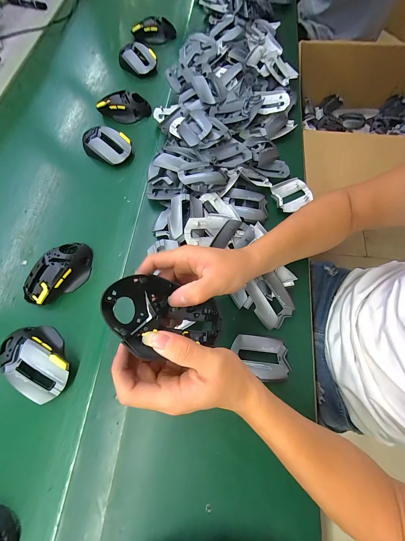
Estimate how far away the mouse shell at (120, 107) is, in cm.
50.7
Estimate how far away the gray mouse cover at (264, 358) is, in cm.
32.0
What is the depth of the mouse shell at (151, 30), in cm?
61.4
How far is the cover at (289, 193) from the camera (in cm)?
42.4
